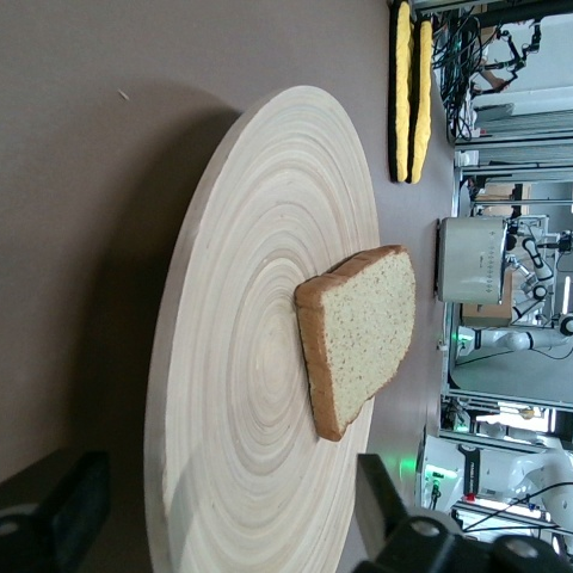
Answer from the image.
- Going 15 cm along the direction the fingers point: short of the round light-wood plate @ 250,494 still? Answer yes or no.
- No.
- Fingertips: closer than 8 cm to the bread @ 356,310? Answer yes or no.
- No.
- With depth held fixed, what translation aligns the gripper with the round light-wood plate @ 250,494?
- Right: 0.4 cm, down: 5.1 cm.
